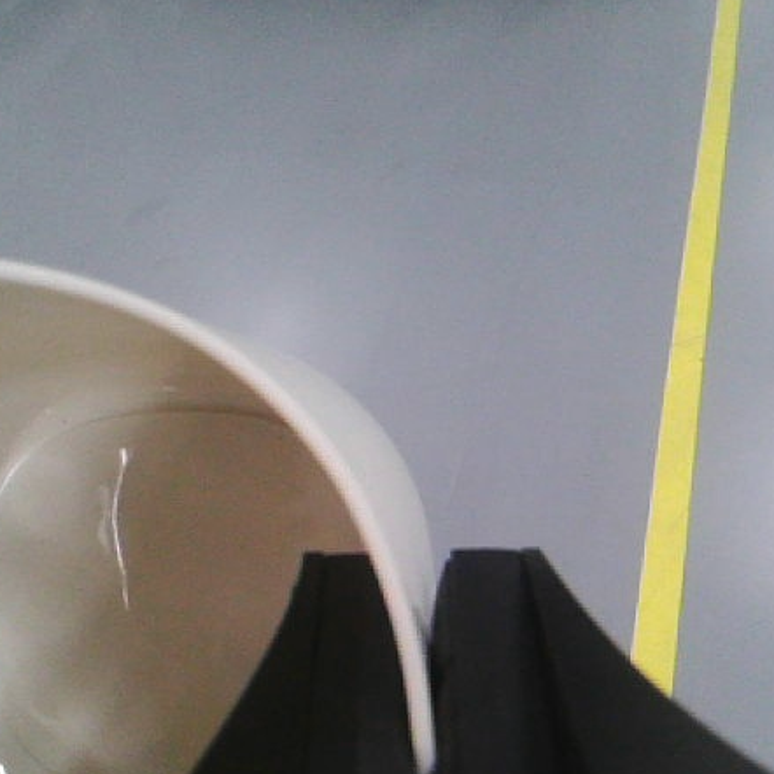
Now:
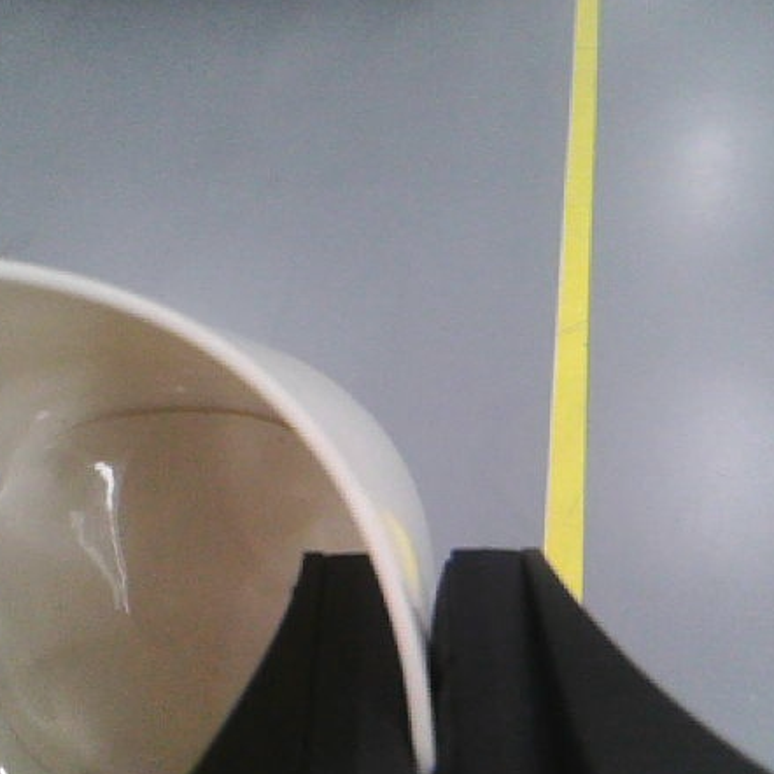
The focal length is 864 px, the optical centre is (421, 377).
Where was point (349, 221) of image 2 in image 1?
[465, 218]
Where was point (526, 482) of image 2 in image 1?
[630, 493]
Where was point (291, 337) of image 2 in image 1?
[403, 327]
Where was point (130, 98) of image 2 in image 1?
[258, 82]
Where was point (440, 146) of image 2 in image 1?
[560, 150]
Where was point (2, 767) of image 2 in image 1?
moved
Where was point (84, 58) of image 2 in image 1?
[216, 39]
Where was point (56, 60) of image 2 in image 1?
[189, 39]
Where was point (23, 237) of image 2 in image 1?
[151, 208]
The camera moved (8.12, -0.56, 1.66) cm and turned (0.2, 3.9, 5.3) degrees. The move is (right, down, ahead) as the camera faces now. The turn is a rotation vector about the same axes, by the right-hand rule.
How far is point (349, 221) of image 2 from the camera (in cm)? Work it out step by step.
Same point in image 1: (465, 218)
Lens distortion: small
Without the rotation = (465, 218) rotated by (-0.2, -3.9, -5.3) degrees = (392, 221)
Shift in x = 392 - 349 = 43 px
Pixels from centre = 392 - 421 = -29 px
Depth = (focal length * move right - pixels from centre * move ahead) / shift = (864 * 8.12 - (-29) * 1.66) / 43 = (7015.68 - (-48.14)) / 43 = 7063.82 / 43 = 164.3 cm
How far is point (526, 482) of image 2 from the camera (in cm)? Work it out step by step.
Same point in image 1: (630, 493)
Lens distortion: small
Without the rotation = (630, 493) rotated by (-0.2, -3.9, -5.3) degrees = (579, 478)
Shift in x = 579 - 526 = 53 px
Pixels from centre = 579 - 421 = 158 px
Depth = (focal length * move right - pixels from centre * move ahead) / shift = (864 * 8.12 - 158 * 1.66) / 53 = (7015.68 - 262.28) / 53 = 6753.4 / 53 = 127.4 cm
